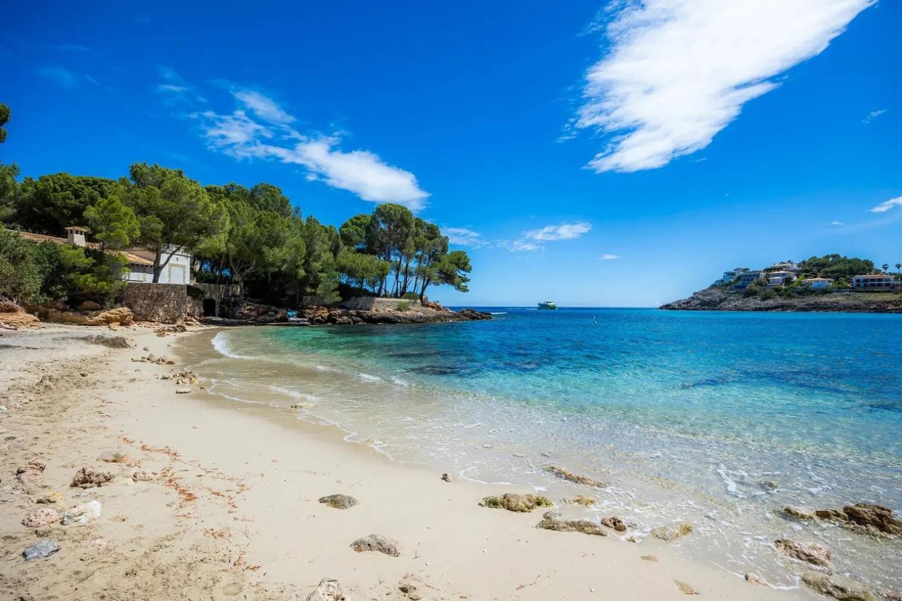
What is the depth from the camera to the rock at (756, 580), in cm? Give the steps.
Edge pixels: (744, 575), (772, 586)
Physical size across the line of sight ≈ 27.1 cm
Size in the image = sqrt((772 - 744)^2 + (586 - 575)^2) = 30 px
Focal length ≈ 410 px
Depth = focal length * physical size / size in the image = 410 * 27.1 / 30 = 370.4 cm
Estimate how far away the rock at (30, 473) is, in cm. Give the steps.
Edge pixels: (15, 471), (44, 471)
Physical size across the line of sight ≈ 31.5 cm
Size in the image = 44 - 15 = 29 px
Depth = focal length * physical size / size in the image = 410 * 31.5 / 29 = 445.3 cm
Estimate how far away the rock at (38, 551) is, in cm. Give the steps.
Edge pixels: (22, 558), (57, 544)
Physical size across the line of sight ≈ 28.3 cm
Size in the image = sqrt((57 - 22)^2 + (558 - 544)^2) = 38 px
Depth = focal length * physical size / size in the image = 410 * 28.3 / 38 = 305.3 cm
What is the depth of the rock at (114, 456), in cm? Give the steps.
Edge pixels: (97, 458), (128, 458)
Physical size across the line of sight ≈ 39.1 cm
Size in the image = 128 - 97 = 31 px
Depth = focal length * physical size / size in the image = 410 * 39.1 / 31 = 517.1 cm
